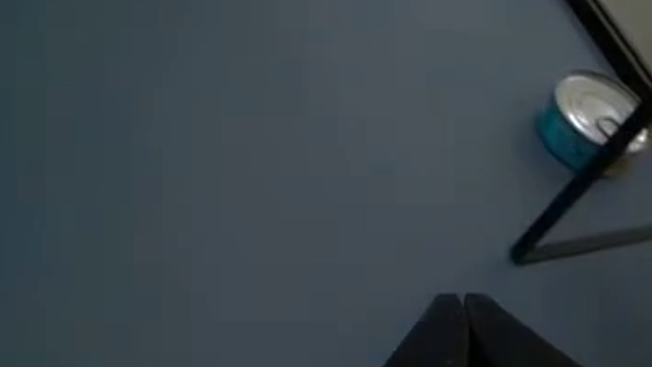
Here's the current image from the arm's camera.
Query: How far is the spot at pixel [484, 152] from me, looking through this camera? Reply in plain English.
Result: Close to 42.5 centimetres.
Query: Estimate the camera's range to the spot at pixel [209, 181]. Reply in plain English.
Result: 36.3 centimetres, roughly.
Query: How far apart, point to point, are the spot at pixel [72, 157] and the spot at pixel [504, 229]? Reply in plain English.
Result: I get 26.5 centimetres.
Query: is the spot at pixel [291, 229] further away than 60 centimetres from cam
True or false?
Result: false
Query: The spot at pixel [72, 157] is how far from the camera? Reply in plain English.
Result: About 35.4 centimetres from the camera.
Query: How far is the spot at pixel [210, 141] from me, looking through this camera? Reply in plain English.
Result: About 38.0 centimetres from the camera.
